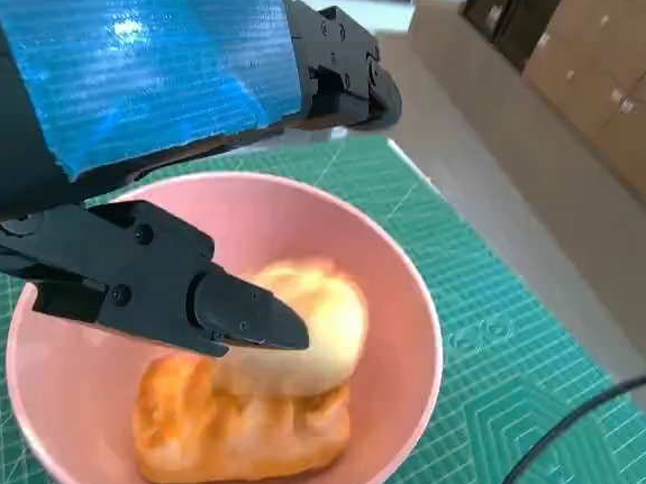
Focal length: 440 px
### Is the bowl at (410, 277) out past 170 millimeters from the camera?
yes

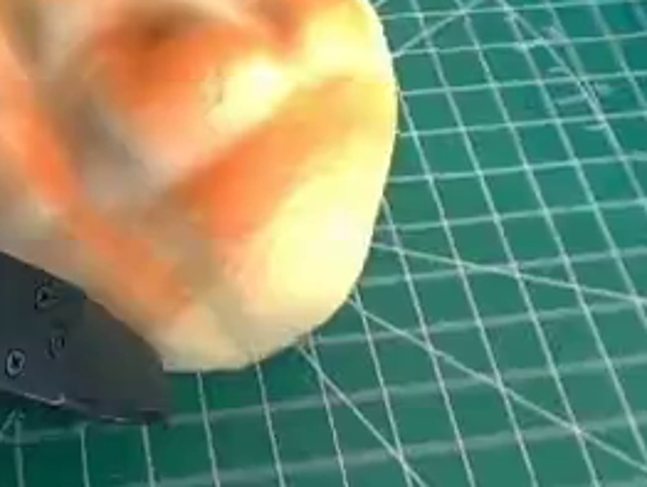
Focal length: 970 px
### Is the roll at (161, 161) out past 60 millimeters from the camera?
yes

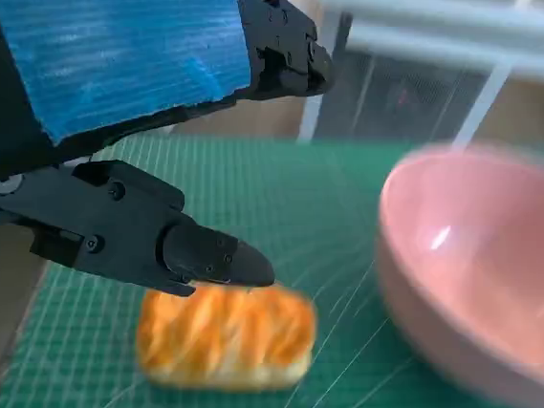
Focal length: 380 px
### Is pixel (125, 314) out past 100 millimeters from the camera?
yes

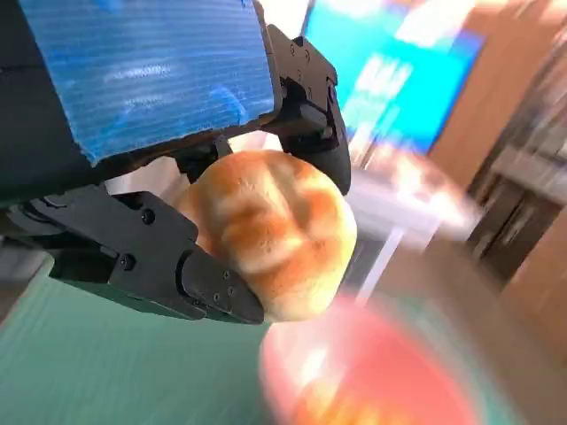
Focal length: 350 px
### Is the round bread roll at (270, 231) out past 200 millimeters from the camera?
no

